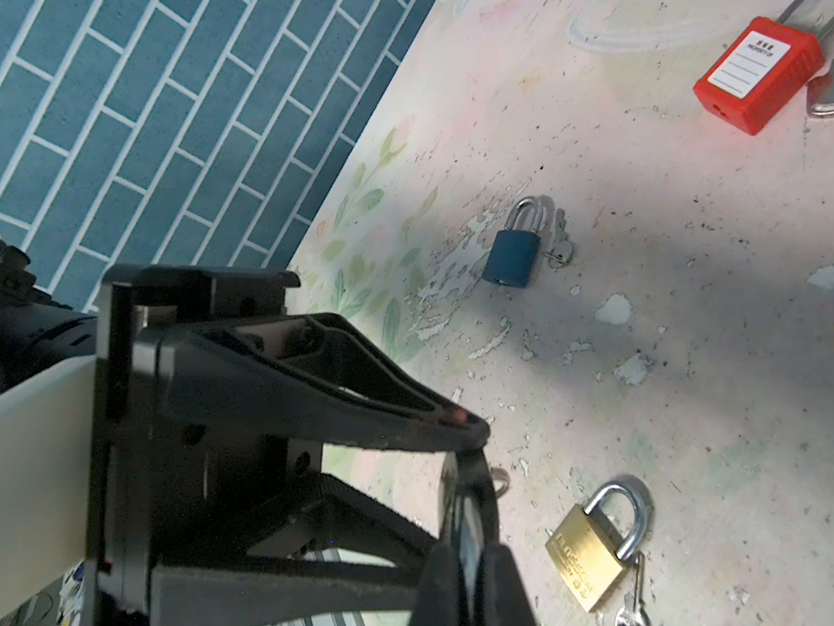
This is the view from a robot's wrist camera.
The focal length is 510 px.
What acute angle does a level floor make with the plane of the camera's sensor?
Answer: 56 degrees
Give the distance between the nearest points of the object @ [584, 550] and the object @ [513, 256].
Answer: 13.3 cm
